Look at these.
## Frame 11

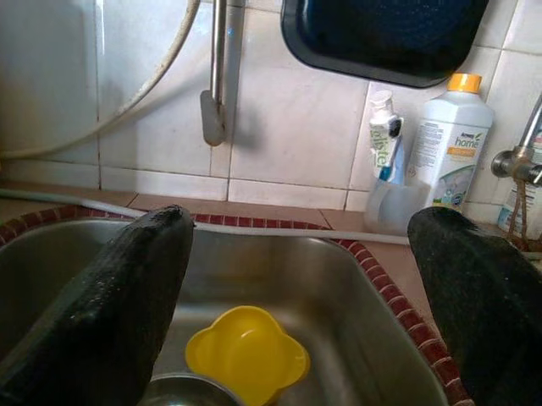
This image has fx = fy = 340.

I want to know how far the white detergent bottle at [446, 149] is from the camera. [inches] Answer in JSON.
{"estimate_in": 18.3}
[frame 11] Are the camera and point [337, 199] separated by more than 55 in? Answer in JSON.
{"estimate": false}
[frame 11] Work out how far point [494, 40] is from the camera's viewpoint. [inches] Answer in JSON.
{"estimate_in": 19.7}
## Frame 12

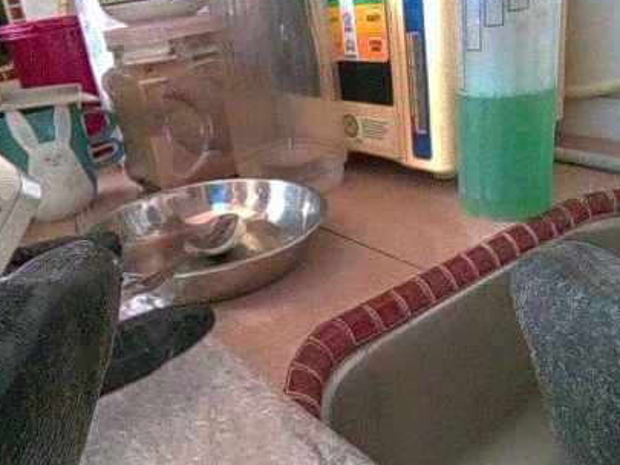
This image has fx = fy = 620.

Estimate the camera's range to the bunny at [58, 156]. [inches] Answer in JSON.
{"estimate_in": 19.3}
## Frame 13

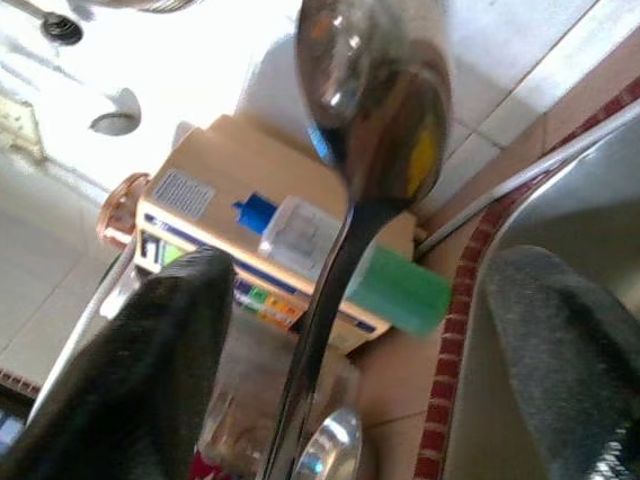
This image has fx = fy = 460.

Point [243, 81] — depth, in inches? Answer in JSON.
{"estimate_in": 19.7}
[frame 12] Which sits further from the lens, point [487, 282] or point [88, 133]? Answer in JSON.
{"estimate": "point [88, 133]"}
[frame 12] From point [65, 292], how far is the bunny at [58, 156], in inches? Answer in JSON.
{"estimate_in": 17.9}
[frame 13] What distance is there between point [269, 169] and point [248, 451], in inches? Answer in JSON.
{"estimate_in": 12.2}
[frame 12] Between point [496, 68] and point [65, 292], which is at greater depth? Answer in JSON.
{"estimate": "point [496, 68]"}
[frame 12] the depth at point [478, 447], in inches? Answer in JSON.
{"estimate_in": 15.4}
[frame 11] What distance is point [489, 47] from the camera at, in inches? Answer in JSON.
{"estimate_in": 19.9}
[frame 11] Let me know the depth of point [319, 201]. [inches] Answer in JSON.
{"estimate_in": 21.8}
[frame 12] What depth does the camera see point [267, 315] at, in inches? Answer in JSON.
{"estimate_in": 13.0}
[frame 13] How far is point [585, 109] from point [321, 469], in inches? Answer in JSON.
{"estimate_in": 15.5}
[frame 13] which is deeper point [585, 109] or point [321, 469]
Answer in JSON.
{"estimate": "point [321, 469]"}
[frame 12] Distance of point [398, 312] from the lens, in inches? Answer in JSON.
{"estimate_in": 13.1}
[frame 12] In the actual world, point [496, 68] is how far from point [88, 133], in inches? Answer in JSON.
{"estimate_in": 13.7}
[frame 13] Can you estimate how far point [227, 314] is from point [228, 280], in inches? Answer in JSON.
{"estimate_in": 0.3}
